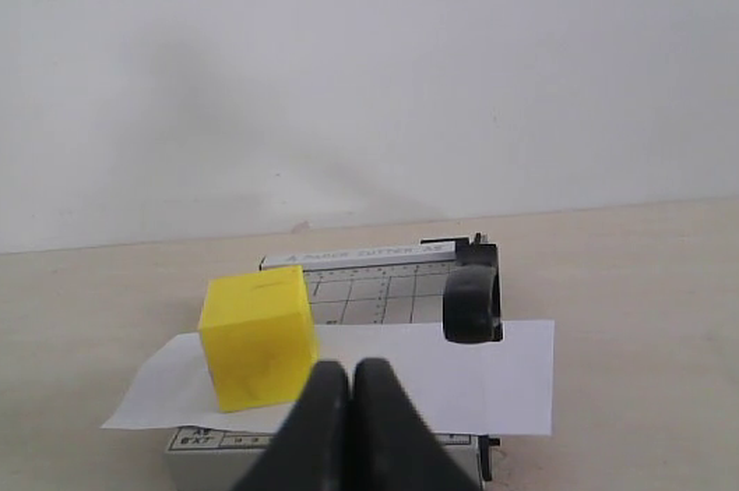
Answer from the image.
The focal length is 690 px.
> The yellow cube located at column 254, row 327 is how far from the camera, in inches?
around 15.4 in
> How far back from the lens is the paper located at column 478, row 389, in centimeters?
around 39.1 cm
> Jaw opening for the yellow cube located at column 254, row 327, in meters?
around 0.064 m
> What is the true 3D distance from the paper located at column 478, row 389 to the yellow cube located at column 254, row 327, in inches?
around 5.2 in
